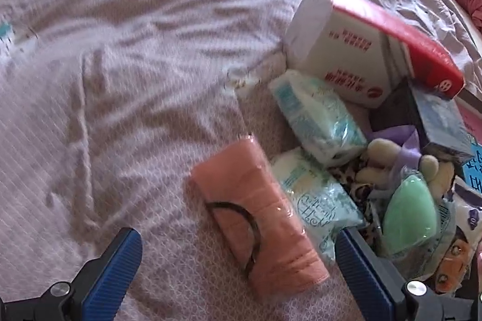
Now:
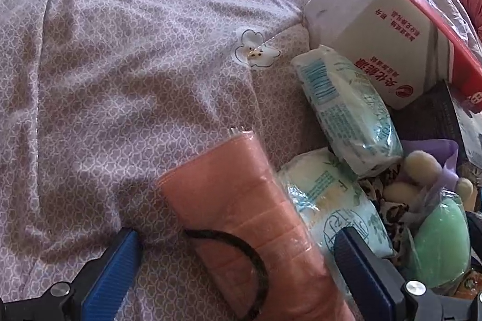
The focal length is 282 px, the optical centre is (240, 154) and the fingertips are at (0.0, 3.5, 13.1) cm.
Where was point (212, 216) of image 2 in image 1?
[225, 192]
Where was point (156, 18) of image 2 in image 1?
[163, 69]
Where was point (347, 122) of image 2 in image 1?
[310, 125]
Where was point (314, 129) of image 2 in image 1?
[289, 135]
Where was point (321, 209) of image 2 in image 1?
[296, 192]
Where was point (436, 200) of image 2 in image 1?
[399, 177]
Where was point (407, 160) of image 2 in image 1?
[368, 148]
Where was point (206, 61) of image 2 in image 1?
[201, 96]
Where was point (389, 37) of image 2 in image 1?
[346, 51]
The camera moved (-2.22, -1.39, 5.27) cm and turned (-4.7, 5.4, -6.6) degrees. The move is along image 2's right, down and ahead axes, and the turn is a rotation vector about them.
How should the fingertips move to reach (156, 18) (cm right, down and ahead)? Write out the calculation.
Same point in image 1: (163, 69)
Lens distortion: too large to triangulate
Depth by eye ≈ 13.3 cm
Right of the camera ≈ -4.5 cm
Down from the camera ≈ -7.3 cm
Offset = (right, down, depth) - fingertips = (-4.5, -7.3, 13.3) - (0.0, 3.5, 13.1) = (-4.5, -10.8, 0.2) cm
Would closing now pinch that exact spot? no
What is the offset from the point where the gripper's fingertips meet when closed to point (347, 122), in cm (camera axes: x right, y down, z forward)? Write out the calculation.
Same point in image 1: (310, 125)
Lens distortion: small
Without the rotation = (310, 125) rotated by (4.7, -5.4, 6.6) degrees = (287, 109)
Shift in x = 287 - 347 = -60 px
Pixels from centre = 287 - 240 = 47 px
Depth = (focal length · move right - pixels from centre · move ahead) / shift = (282 · (-2.22) - 47 · 5.27) / (-60) = (-626.04 - 247.69) / (-60) = -873.73 / (-60) = 14.6 cm
Right of the camera ≈ 5.9 cm
Down from the camera ≈ -1.8 cm
Offset = (right, down, depth) - fingertips = (5.9, -1.8, 14.6) - (0.0, 3.5, 13.1) = (5.9, -5.3, 1.5) cm
Would closing now pinch that exact spot? no
